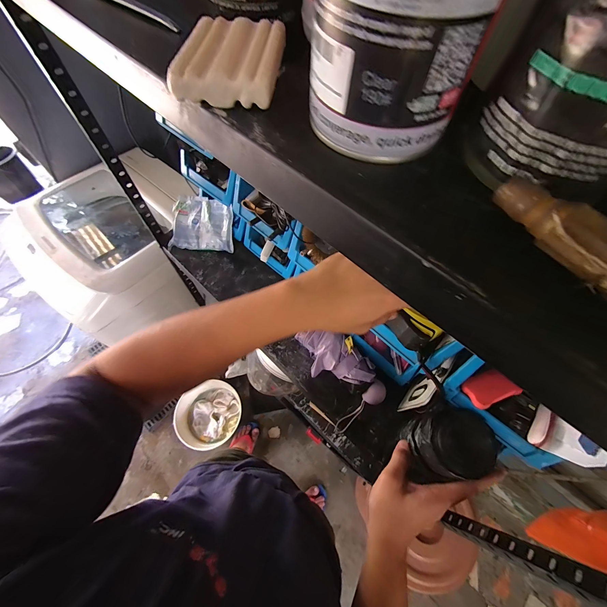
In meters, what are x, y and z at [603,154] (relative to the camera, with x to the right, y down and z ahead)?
(0.095, -0.047, 0.087)

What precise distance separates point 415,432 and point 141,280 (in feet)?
2.53

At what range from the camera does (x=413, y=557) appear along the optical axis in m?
0.97

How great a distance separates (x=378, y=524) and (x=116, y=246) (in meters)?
0.91

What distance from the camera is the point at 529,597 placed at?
1151 mm

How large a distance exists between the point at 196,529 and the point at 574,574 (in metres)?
0.32

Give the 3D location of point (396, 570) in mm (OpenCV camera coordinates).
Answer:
(112, 322, 331)

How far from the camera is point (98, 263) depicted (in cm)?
76.4

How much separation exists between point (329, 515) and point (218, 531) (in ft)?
4.01

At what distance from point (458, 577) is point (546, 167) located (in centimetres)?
130.4

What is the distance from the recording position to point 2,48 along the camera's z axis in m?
0.70

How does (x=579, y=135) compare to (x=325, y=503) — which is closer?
(x=579, y=135)

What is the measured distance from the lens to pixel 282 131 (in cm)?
13.0

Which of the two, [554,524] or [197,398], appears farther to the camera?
[197,398]

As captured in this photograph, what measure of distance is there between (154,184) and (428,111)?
1.27 meters

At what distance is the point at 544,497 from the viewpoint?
0.78 metres

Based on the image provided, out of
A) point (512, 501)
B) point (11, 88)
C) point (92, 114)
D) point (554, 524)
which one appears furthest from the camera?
point (512, 501)

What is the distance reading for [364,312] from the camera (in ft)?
0.92

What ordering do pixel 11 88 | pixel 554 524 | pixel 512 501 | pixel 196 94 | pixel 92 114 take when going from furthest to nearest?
pixel 512 501 → pixel 11 88 → pixel 554 524 → pixel 92 114 → pixel 196 94

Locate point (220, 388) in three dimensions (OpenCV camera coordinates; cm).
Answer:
(-39.6, 40.5, 131.3)

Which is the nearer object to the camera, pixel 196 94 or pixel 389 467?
pixel 196 94

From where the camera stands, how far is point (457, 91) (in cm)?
10.3

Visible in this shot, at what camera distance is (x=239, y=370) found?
107.7cm
